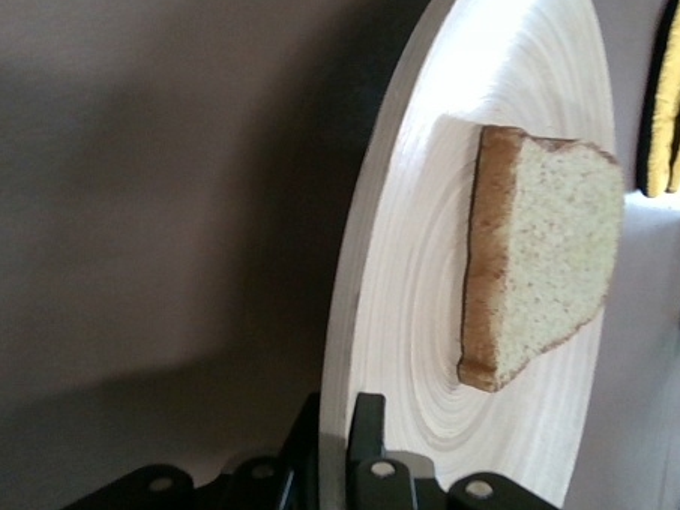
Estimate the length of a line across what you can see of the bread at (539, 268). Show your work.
Actual span ≈ 10.3 cm
Edges: (529, 361), (555, 140)
Span in pixels = √((555 − 529)² + (361 − 140)²) = 223 px
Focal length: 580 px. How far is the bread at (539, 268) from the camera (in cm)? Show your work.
Depth = focal length × actual span / span in pixels = 580 × 10.3 / 223 = 26.8 cm
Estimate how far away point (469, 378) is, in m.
0.26
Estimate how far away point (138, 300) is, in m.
0.15
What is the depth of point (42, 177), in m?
0.13
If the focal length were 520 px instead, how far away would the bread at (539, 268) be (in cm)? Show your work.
Depth = focal length × actual span / span in pixels = 520 × 10.3 / 223 = 24.0 cm
